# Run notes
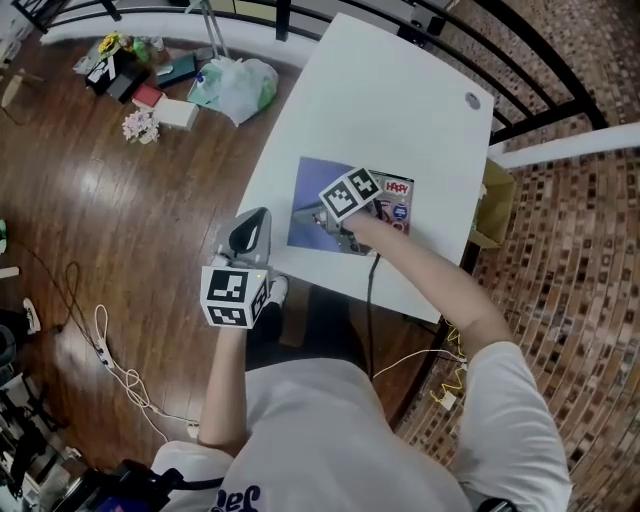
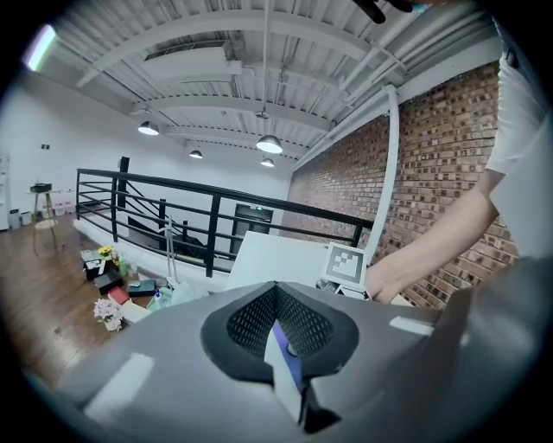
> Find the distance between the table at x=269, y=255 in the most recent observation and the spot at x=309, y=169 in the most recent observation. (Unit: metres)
About 3.79 m.
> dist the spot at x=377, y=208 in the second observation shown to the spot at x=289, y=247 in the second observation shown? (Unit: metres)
About 1.18 m.
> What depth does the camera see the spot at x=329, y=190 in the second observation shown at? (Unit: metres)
About 2.34 m.
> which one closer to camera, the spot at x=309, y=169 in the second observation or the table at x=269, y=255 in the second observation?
The table at x=269, y=255 in the second observation.
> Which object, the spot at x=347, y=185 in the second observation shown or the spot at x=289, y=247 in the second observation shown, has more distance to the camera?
The spot at x=347, y=185 in the second observation shown.
